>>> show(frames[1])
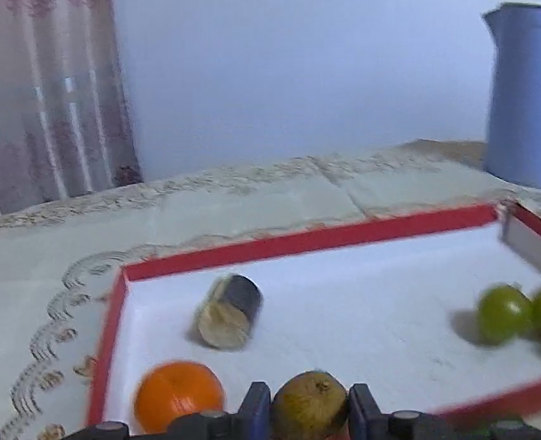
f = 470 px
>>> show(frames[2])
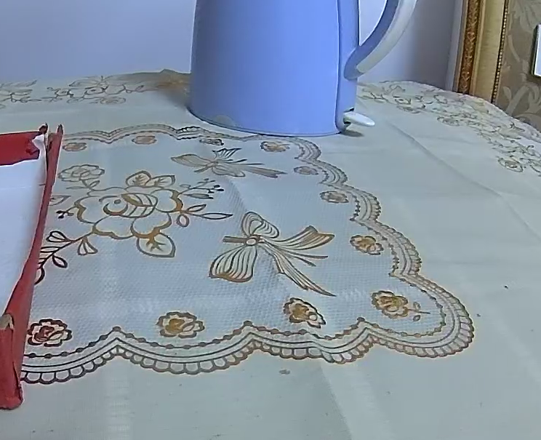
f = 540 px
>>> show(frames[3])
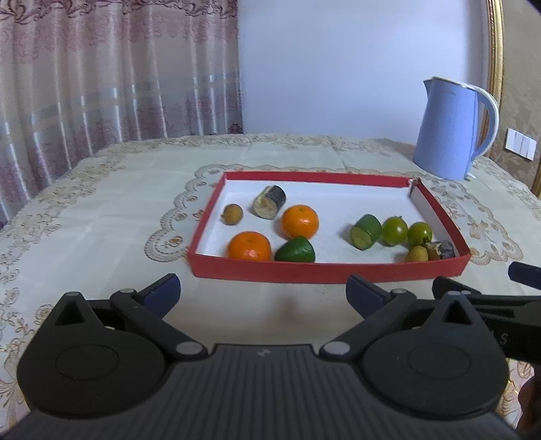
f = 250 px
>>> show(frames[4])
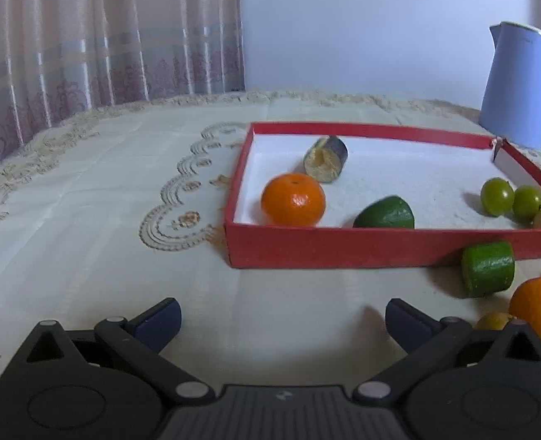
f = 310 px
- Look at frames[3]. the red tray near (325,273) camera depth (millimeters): 223
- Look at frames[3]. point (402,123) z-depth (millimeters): 975
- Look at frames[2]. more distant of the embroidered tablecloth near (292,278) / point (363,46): point (363,46)
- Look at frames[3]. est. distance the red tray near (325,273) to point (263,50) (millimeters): 1226
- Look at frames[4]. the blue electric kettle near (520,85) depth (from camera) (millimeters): 370
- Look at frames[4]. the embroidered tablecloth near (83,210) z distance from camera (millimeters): 249
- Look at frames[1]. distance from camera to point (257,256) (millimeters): 339
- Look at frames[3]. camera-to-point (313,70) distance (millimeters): 1031
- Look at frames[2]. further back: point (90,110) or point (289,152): point (90,110)
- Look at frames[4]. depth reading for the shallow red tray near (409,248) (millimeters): 170
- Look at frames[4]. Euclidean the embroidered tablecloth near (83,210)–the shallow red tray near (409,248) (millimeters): 267
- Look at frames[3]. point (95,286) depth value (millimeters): 224
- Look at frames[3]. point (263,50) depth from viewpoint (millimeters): 1080
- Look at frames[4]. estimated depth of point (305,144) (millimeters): 322
